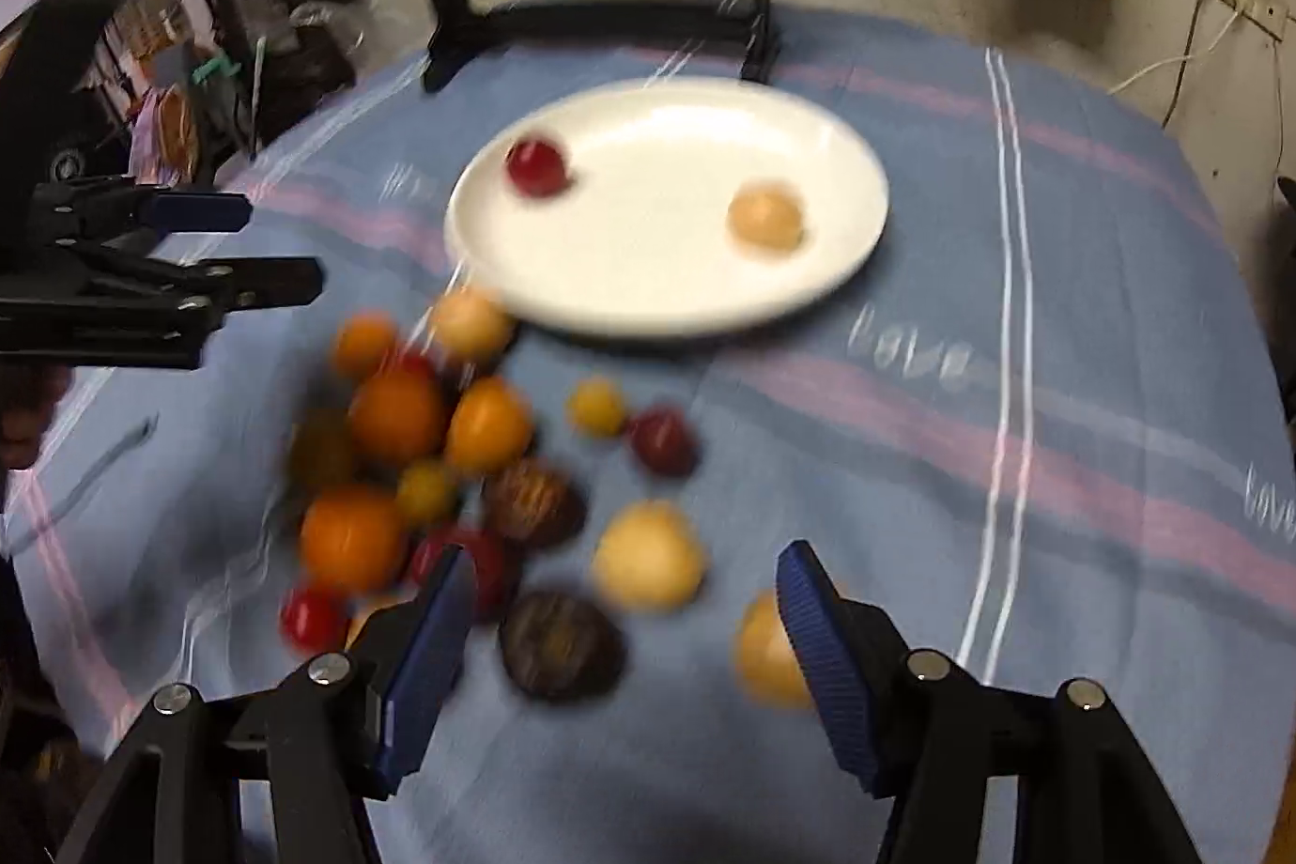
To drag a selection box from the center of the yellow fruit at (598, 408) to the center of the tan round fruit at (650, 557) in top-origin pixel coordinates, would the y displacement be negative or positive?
Positive.
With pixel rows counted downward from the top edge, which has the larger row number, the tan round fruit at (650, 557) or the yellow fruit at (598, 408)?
The tan round fruit.
